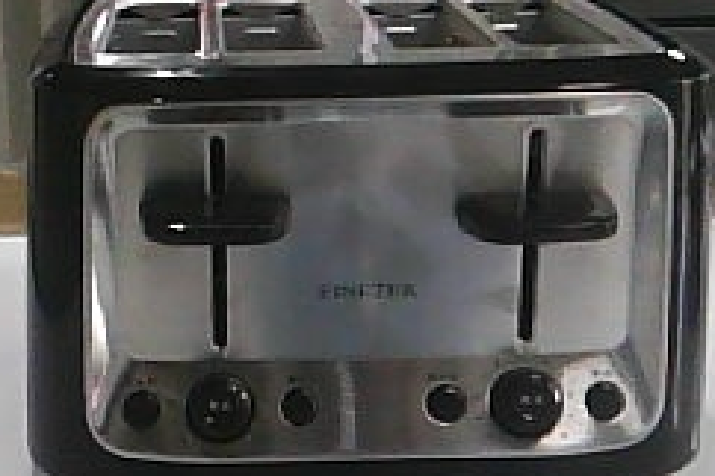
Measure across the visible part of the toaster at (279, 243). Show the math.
Physical size: about 25.1 cm
Endpoints: (27, 249), (707, 235)
Size in the image = sqrt((707 - 27)^2 + (249 - 235)^2) = 680 px
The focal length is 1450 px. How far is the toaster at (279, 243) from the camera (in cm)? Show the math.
Depth = focal length * physical size / size in the image = 1450 * 25.1 / 680 = 53.5 cm
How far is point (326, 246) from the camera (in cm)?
53.5
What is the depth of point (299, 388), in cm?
54.9
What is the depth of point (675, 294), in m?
0.541
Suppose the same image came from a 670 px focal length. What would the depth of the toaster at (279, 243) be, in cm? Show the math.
Depth = focal length * physical size / size in the image = 670 * 25.1 / 680 = 24.7 cm
